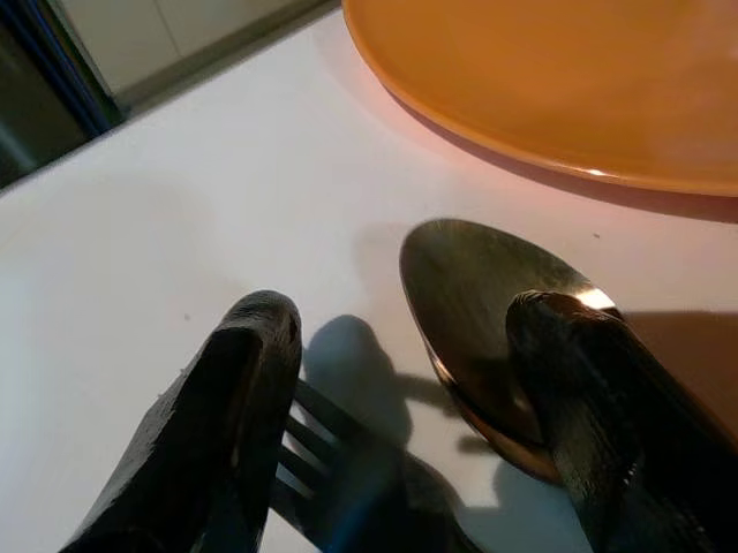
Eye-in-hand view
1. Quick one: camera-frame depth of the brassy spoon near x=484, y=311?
11.8 centimetres
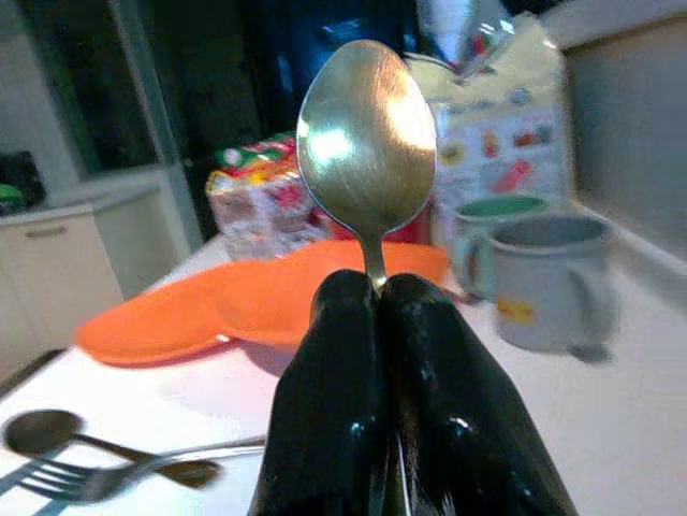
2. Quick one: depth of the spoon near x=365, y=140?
12.2 centimetres
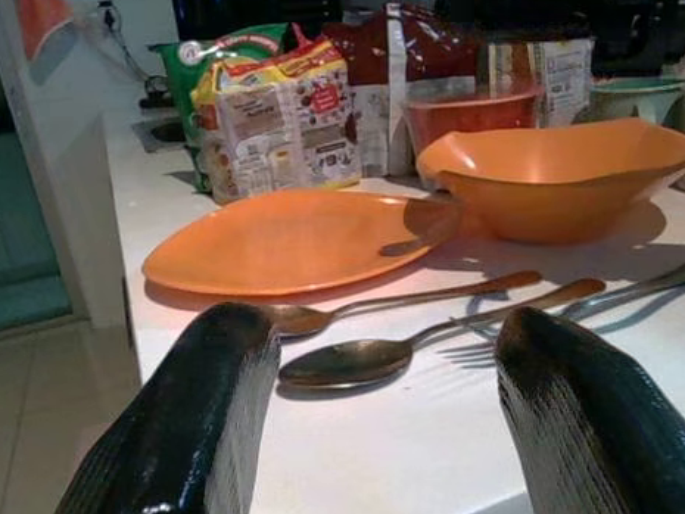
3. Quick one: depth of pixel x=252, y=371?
8.3 centimetres
